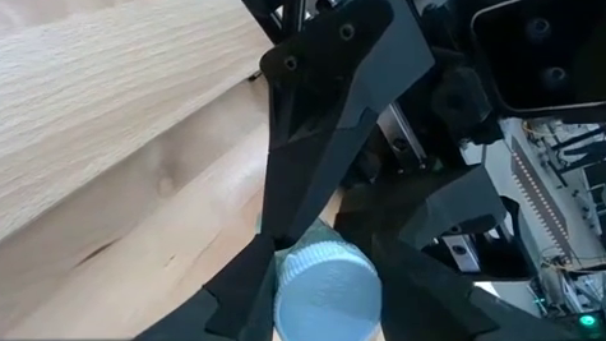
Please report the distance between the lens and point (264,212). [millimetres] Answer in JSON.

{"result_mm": 115}

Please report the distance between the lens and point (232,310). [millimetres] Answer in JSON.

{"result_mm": 66}

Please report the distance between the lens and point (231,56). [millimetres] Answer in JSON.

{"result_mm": 379}

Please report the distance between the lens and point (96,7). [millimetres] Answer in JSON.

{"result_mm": 286}

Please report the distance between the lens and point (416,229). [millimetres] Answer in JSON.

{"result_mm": 139}

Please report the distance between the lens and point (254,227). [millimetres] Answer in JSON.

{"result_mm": 373}

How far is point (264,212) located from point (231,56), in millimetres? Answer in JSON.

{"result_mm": 293}

